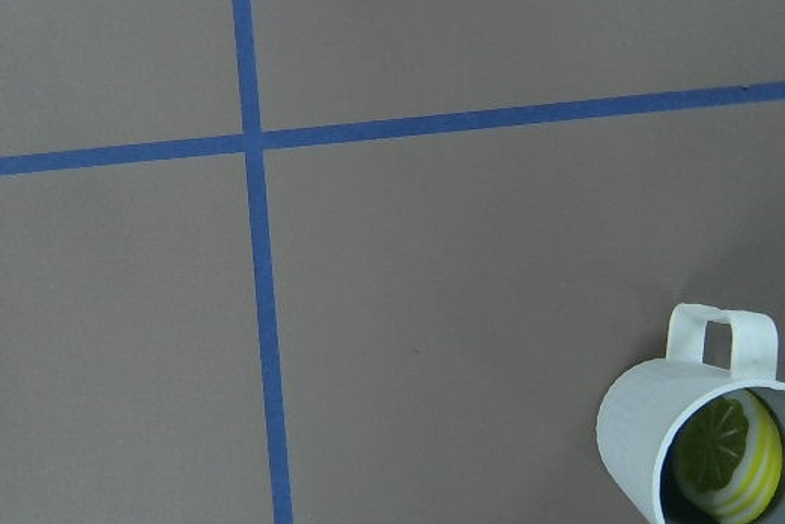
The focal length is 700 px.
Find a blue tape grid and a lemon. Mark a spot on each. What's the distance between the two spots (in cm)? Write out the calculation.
Blue tape grid: pixel (253, 142), depth ≈ 38.2 cm
Lemon: pixel (728, 450), depth ≈ 31.9 cm
Difference in the image plane ≈ 27.4 cm
Depth difference = 38.2 - 31.9 = 6.3 cm
Straight-line distance = √(difference in the image plane² + depth difference²) = √(27.4² + 6.3²) = 28.1 cm
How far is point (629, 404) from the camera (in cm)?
33.0
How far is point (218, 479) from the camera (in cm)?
37.4
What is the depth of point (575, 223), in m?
0.37
